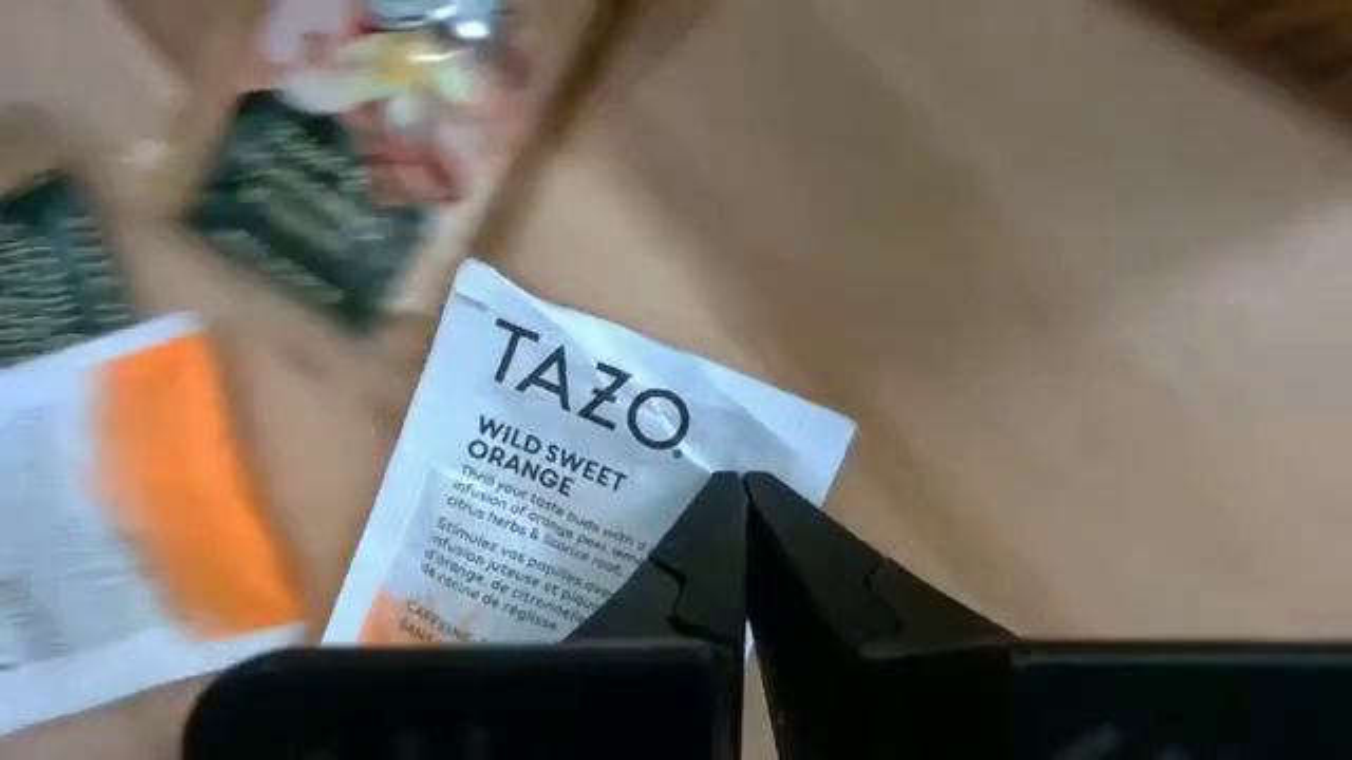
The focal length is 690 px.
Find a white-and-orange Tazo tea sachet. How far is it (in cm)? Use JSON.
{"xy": [148, 592], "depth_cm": 11.0}
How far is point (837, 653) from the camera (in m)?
0.06
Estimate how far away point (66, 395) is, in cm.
11.0
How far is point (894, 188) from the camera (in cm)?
9.5
